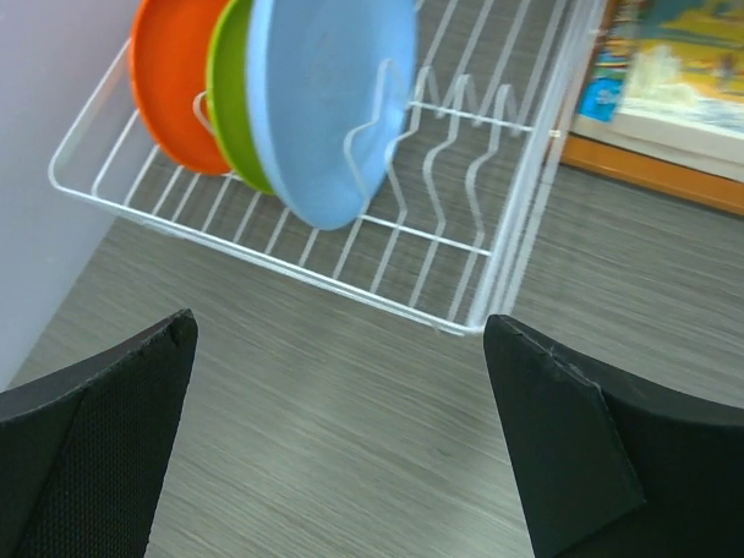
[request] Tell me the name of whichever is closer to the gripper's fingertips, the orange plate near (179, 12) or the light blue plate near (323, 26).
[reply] The light blue plate
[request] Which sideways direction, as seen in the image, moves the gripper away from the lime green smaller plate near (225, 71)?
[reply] Right
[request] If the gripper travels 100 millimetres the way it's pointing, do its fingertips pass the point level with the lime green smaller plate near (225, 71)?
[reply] No
